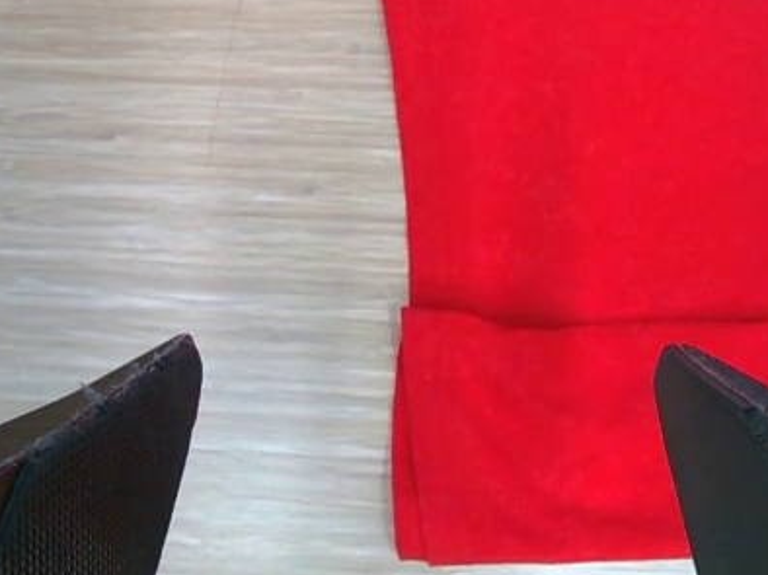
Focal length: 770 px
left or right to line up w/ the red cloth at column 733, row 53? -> right
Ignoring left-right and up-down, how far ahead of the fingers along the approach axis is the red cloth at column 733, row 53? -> approximately 218 mm
